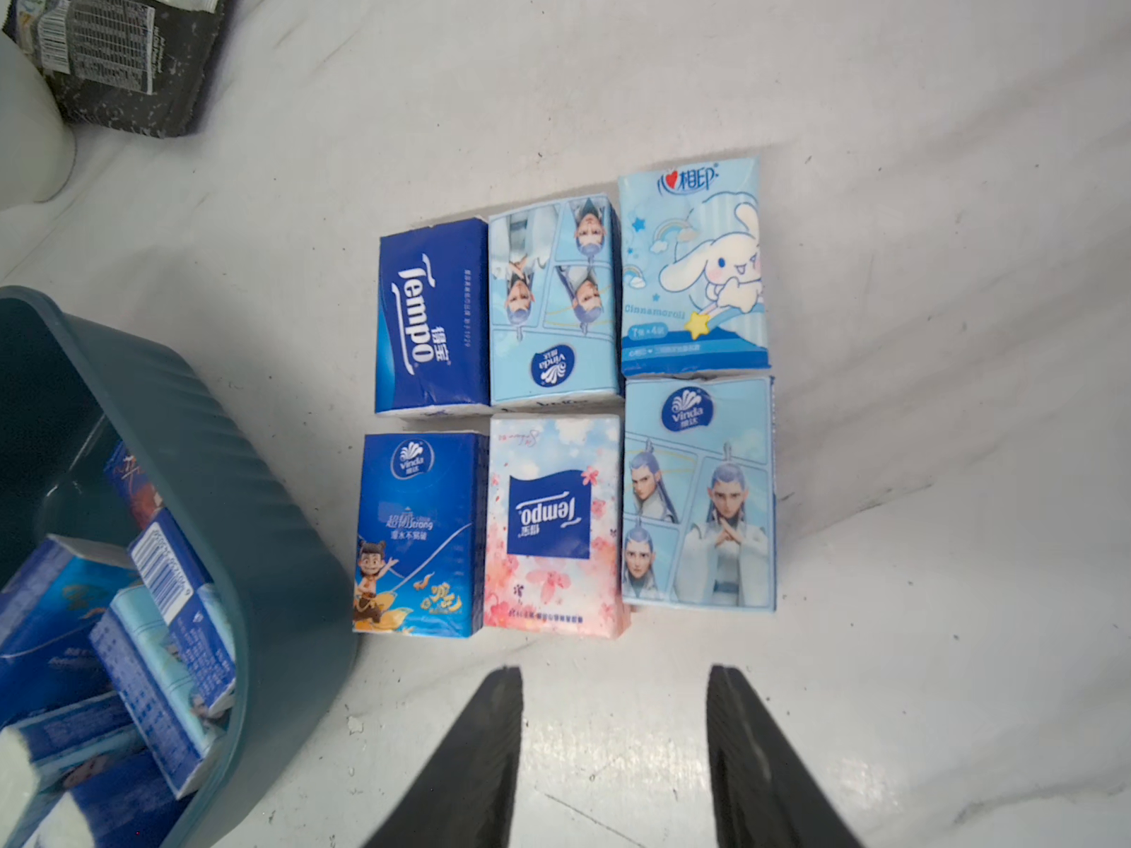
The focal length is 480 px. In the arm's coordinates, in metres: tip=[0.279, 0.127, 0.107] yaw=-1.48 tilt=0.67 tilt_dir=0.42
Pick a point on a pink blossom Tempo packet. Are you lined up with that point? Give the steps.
Pink blossom Tempo packet: at (554, 502)
Going straight down, the gripper lands at: (675, 605)
Error right in the picture ≈ -0.039 m
Error up in the picture ≈ 0.037 m
Picture right, in the arm's axes = (cos(yaw), sin(yaw)) = (cos(-1.48), sin(-1.48)) = (0.091, -0.996)
Picture up, in the arm's axes = (-sin(yaw), cos(yaw)) = (0.996, 0.091)
Move = error right × picture right + error up × picture up = -0.039 × (0.091, -0.996) + 0.037 × (0.996, 0.091) = (0.033, 0.042) m
Target = tip + move = (0.279, 0.127) + (0.033, 0.042) = (0.312, 0.169) m
Distance to move = √(0.033² + 0.042²) = 0.053 m
Lined up (within 0.02 m)? 0.053 ≥ 0.02, so no
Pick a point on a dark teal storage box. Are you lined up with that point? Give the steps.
Dark teal storage box: at (59, 381)
Going straight down, the gripper lands at: (675, 605)
Error right in the picture ≈ -0.322 m
Error up in the picture ≈ 0.097 m
Picture right, in the arm's axes = (cos(yaw), sin(yaw)) = (cos(-1.48), sin(-1.48)) = (0.091, -0.996)
Picture up, in the arm's axes = (-sin(yaw), cos(yaw)) = (0.996, 0.091)
Move = error right × picture right + error up × picture up = -0.322 × (0.091, -0.996) + 0.097 × (0.996, 0.091) = (0.067, 0.330) m
Target = tip + move = (0.279, 0.127) + (0.067, 0.330) = (0.346, 0.457) m
Distance to move = √(0.067² + 0.330²) = 0.337 m
Lined up (within 0.02 m)? 0.337 ≥ 0.02, so no
